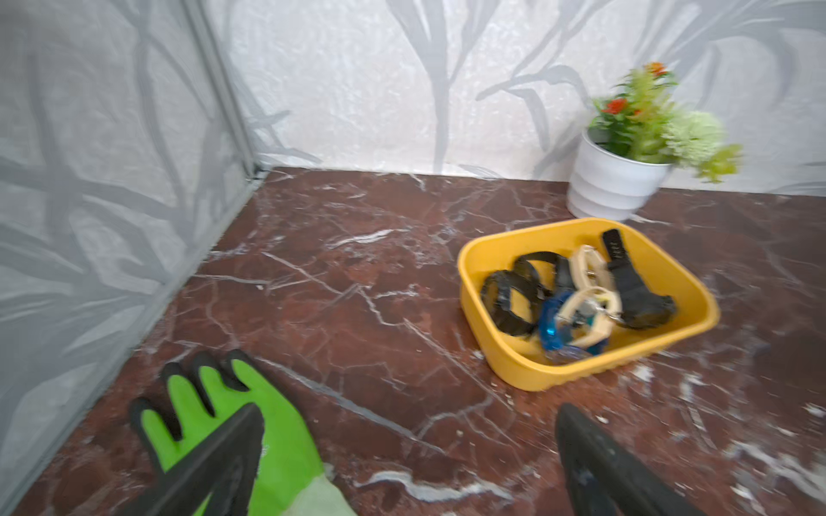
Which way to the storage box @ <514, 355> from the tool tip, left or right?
Right, as far as I can tell.
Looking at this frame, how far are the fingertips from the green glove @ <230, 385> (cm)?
The gap is 24.8 cm.
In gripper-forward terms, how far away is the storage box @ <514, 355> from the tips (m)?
Around 0.120 m forward.
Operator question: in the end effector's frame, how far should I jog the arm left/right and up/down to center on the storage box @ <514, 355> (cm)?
The gripper should go 8.7 cm right and 9.3 cm down.
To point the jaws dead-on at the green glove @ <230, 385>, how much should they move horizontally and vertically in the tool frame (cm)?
It's 16.7 cm left and 13.3 cm down.
